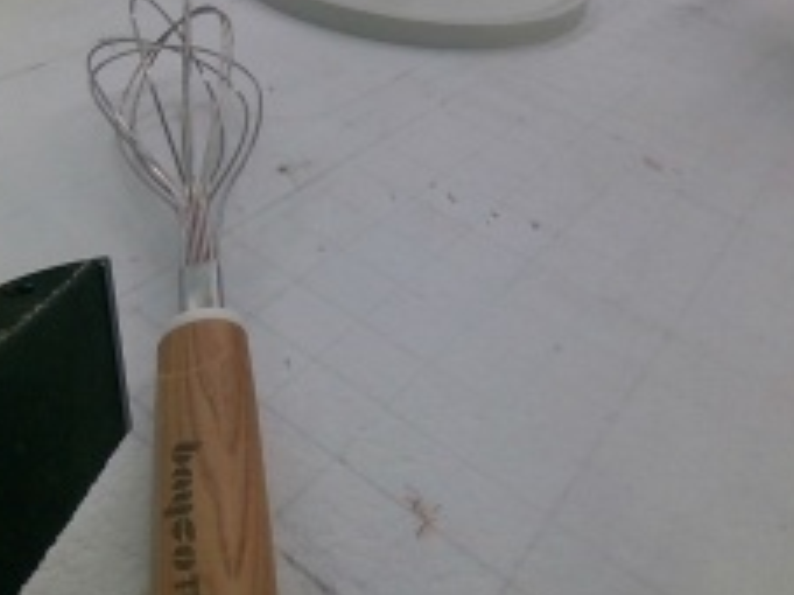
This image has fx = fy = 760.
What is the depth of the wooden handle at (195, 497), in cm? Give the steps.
Real size ≈ 2.0 cm
Edges: (156, 501), (264, 492)
Size in the image = √((264 - 156)² + (501 - 492)²) = 108 px
Depth = focal length · real size / size in the image = 760 · 2.0 / 108 = 14.1 cm
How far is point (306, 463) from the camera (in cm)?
17.8
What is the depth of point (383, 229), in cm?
25.1
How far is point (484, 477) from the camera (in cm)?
18.2
